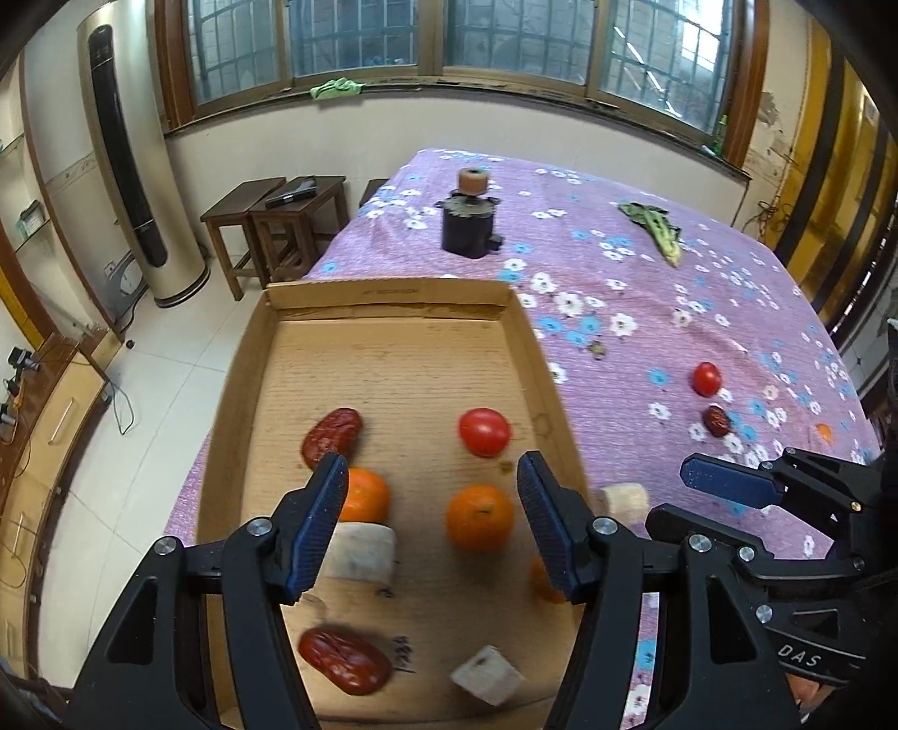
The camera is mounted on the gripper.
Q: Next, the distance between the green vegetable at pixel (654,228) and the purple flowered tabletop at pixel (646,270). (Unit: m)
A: 0.124 m.
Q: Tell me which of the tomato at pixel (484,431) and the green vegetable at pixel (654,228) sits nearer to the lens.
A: The tomato.
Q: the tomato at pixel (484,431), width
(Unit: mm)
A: 33 mm.
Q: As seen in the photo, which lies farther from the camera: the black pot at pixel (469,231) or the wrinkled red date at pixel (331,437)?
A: The black pot.
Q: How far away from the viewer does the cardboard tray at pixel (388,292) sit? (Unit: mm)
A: 267 mm.
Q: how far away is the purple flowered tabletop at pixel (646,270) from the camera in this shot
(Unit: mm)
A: 372 mm.
